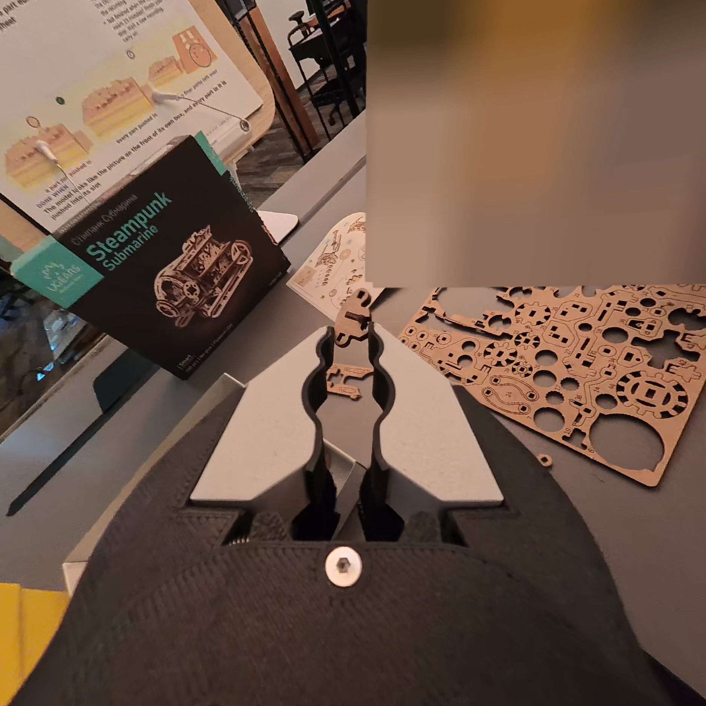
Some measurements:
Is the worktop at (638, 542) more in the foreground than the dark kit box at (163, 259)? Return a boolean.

true

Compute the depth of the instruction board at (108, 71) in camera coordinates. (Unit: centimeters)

31 centimeters

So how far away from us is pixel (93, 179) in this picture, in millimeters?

318 millimeters

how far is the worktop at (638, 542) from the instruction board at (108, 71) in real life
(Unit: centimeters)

57 centimeters

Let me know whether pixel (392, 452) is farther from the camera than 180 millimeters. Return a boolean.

false

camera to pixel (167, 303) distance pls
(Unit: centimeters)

32 centimeters

